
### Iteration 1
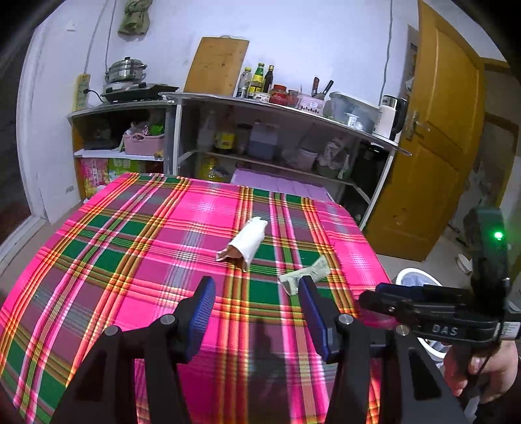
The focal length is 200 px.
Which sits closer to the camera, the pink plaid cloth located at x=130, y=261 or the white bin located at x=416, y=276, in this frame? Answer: Of the two, the pink plaid cloth located at x=130, y=261 and the white bin located at x=416, y=276, the one nearest the camera is the pink plaid cloth.
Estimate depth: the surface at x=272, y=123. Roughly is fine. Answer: Seen from the camera, the surface at x=272, y=123 lies at a depth of 1.10 m.

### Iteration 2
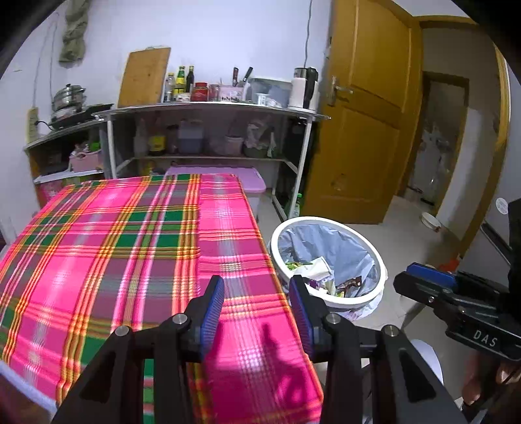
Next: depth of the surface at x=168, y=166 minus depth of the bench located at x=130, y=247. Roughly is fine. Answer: Relative to the bench located at x=130, y=247, the surface at x=168, y=166 is further back by 0.91 m.
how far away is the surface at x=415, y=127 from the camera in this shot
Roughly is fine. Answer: The camera depth at the surface at x=415, y=127 is 1.05 m.
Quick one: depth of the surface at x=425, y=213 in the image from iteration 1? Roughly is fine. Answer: The camera is separated from the surface at x=425, y=213 in the image from iteration 1 by 1.05 m.
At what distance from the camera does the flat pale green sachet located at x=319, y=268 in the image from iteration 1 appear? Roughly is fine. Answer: Along the camera's viewing axis, the flat pale green sachet located at x=319, y=268 in the image from iteration 1 is 0.26 m out.
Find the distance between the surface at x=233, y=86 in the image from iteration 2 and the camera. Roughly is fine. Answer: Relative to the camera, the surface at x=233, y=86 in the image from iteration 2 sits at a depth of 1.06 m.
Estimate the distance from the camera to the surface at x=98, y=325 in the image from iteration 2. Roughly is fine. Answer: The surface at x=98, y=325 in the image from iteration 2 has a depth from the camera of 0.15 m.
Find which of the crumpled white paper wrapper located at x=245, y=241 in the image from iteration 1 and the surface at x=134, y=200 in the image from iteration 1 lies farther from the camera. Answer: Between the surface at x=134, y=200 in the image from iteration 1 and the crumpled white paper wrapper located at x=245, y=241 in the image from iteration 1, the one that lies farther from the camera is the surface at x=134, y=200 in the image from iteration 1.
